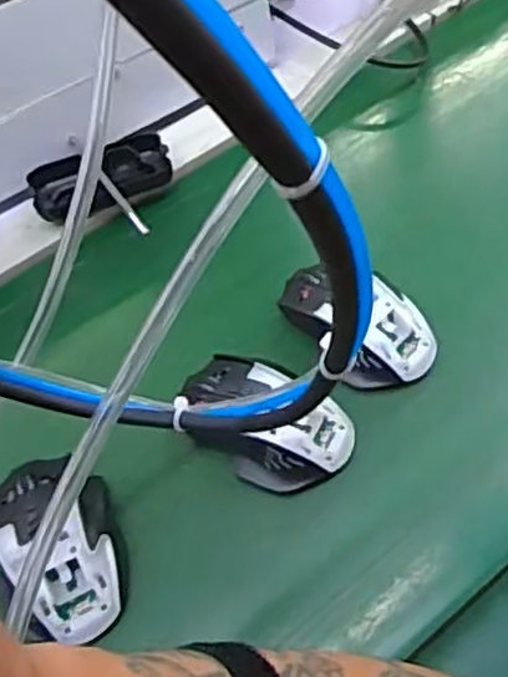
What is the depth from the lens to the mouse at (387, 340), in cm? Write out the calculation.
Opposite edges: (309, 266), (415, 382)
True span across the view ≈ 10.9 cm
Span in the image = √((415 − 309)² + (382 − 266)²) = 157 px
Focal length ≈ 800 px
Distance = focal length × true span / span in the image = 800 × 10.9 / 157 = 55.5 cm
